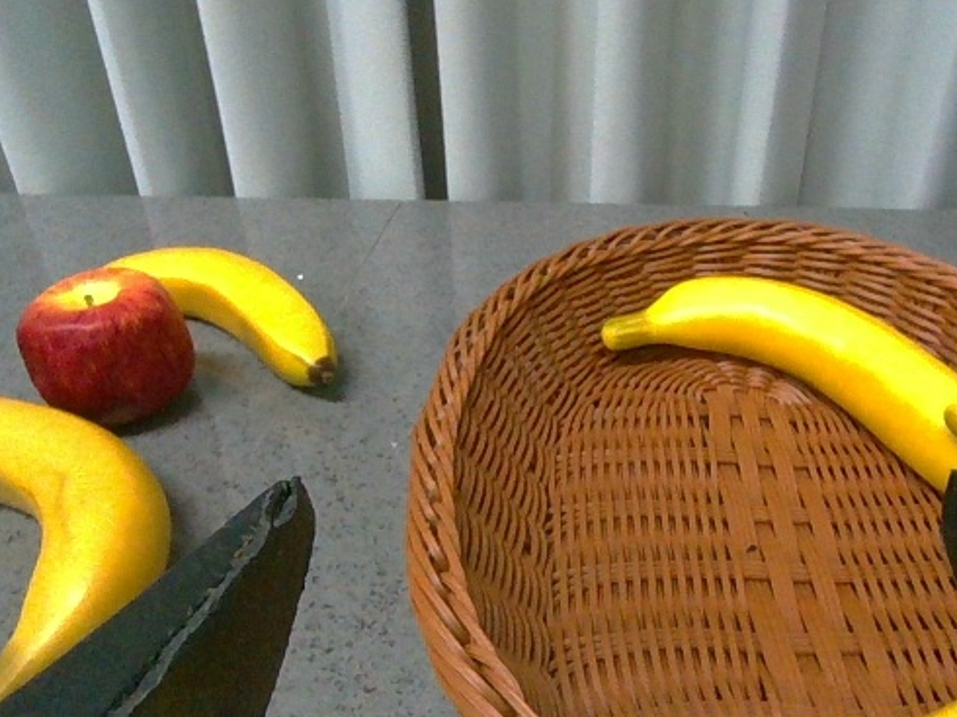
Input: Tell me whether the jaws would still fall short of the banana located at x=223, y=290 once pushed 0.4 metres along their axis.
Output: No.
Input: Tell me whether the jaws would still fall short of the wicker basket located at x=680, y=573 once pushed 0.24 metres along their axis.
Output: No.
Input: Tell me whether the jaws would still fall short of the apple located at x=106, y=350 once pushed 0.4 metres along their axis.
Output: No.
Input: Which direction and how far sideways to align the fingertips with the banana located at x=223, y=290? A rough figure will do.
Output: Maybe 18 centimetres left.
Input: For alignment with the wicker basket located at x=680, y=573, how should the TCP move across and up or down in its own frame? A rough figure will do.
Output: Shift 4 centimetres right and 15 centimetres down.
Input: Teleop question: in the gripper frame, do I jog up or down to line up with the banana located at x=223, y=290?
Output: Move the gripper down.
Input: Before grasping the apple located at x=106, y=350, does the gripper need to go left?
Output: Yes.
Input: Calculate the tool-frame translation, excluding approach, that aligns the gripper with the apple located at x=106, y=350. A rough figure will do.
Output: The gripper should go 20 centimetres left and 11 centimetres down.
